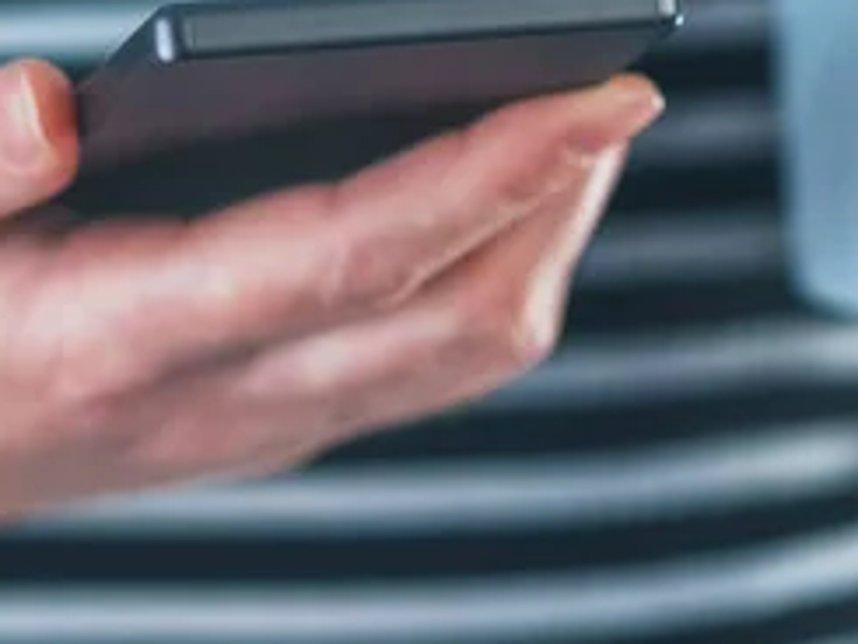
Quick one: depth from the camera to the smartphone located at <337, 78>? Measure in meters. about 0.504 m
